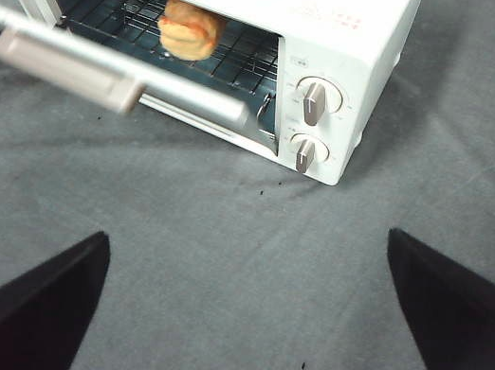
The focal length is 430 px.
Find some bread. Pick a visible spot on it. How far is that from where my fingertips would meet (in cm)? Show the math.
Where the fingertips would meet: at (251, 244), depth: about 12.3 cm
Bread: at (191, 29), depth: about 37.4 cm
Forward = object depth - fingertip depth = 37.4 - 12.3 = 25.1 cm
Right of the fingertips: about -5.1 cm
Down from the fingertips: about -12.8 cm
Distance = sqrt(forward^2 + right^2 + down^2) = sqrt(25.1^2 + (-5.1)^2 + (-12.8)^2) = 28.6 cm
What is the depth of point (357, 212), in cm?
43.7
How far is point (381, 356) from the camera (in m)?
0.364
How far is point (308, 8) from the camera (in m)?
0.300
